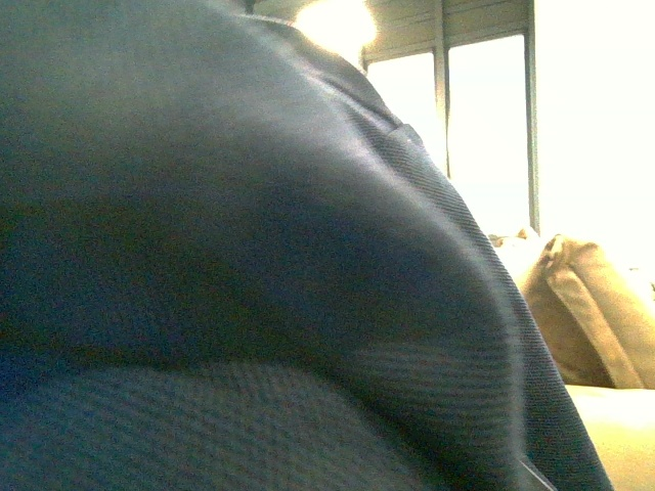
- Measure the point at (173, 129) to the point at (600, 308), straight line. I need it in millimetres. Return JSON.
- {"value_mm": 676}
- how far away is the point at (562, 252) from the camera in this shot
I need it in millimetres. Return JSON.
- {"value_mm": 604}
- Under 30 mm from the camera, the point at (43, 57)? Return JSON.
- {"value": false}
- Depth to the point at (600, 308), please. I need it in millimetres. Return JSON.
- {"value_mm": 583}
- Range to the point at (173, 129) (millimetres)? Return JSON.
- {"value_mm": 60}
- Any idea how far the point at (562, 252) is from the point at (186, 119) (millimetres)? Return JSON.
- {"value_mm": 659}
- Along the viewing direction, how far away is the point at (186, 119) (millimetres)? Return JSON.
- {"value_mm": 60}
